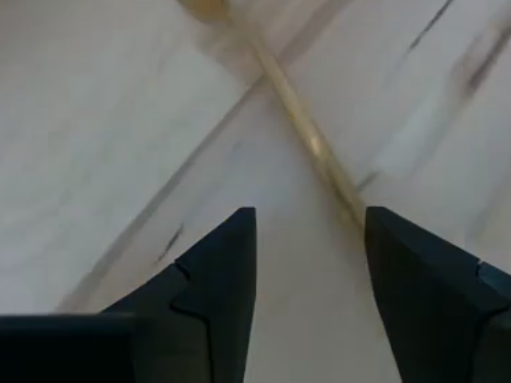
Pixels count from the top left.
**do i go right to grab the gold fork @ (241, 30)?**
Nope.

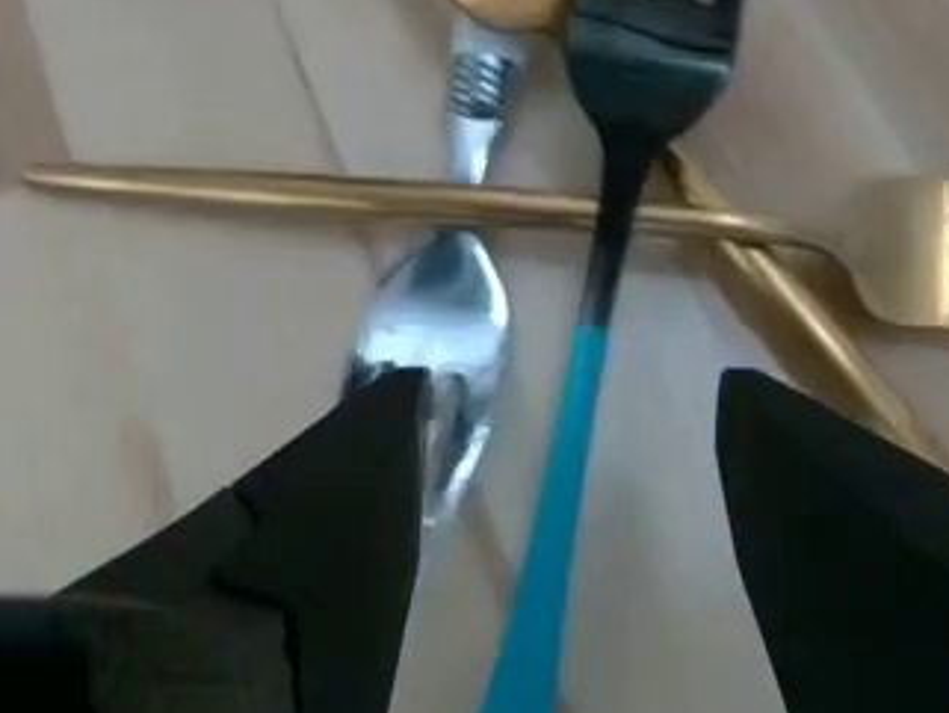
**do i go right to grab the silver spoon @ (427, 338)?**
Nope.

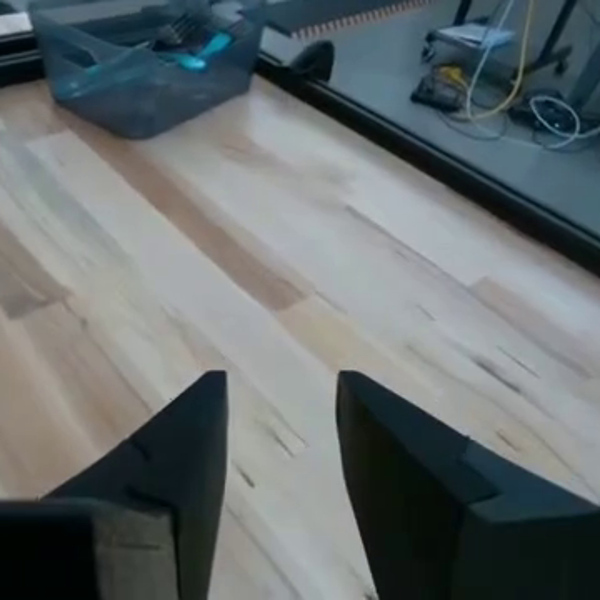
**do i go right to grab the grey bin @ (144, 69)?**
Nope.

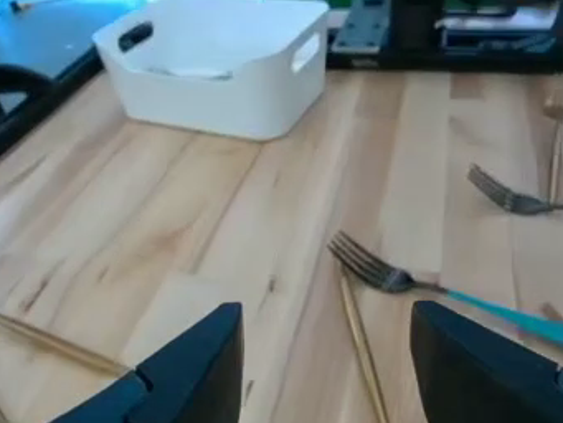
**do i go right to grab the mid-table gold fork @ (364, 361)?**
Yep.

